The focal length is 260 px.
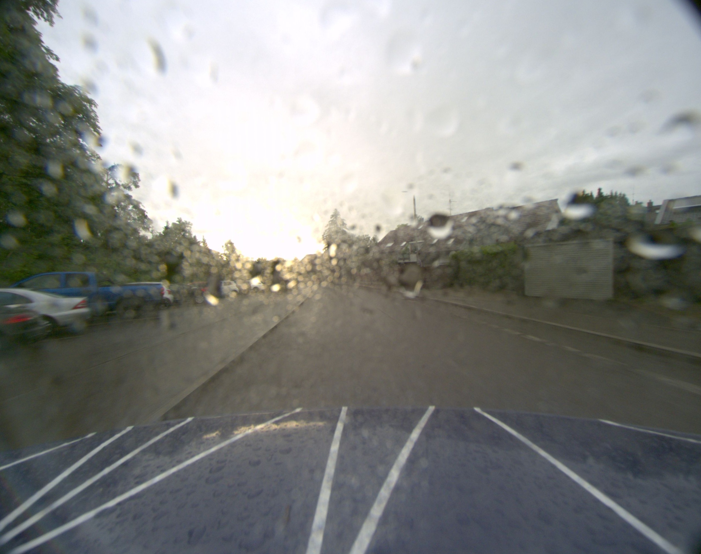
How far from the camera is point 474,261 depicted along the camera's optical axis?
59.3 ft

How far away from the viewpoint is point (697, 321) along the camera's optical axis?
20.3 ft

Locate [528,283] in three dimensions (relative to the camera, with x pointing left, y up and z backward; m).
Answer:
(-7.71, -0.30, -11.35)

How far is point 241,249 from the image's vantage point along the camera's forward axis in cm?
3304

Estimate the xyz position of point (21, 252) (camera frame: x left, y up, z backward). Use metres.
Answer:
(20.30, 1.48, -15.47)

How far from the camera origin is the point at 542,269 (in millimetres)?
10917

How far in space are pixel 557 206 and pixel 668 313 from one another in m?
22.6

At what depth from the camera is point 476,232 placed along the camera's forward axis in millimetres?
27473

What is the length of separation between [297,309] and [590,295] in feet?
39.8

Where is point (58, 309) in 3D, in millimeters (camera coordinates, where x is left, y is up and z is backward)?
(8301, -933, -7128)

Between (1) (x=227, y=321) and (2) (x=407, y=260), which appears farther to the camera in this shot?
(2) (x=407, y=260)

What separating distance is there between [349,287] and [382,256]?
7.01 m

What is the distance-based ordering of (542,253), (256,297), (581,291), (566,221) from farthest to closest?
(256,297)
(566,221)
(542,253)
(581,291)

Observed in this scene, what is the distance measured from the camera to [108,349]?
6228 millimetres

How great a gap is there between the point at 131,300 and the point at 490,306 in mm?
15029

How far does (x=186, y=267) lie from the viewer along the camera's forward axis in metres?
32.9

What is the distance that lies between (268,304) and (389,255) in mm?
21409

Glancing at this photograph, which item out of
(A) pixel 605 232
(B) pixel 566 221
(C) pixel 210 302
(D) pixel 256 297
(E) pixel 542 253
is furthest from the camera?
(D) pixel 256 297

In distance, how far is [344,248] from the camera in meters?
72.9

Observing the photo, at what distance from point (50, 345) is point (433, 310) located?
12.4 metres

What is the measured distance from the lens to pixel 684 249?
7.71 m

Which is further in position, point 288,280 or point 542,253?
point 288,280
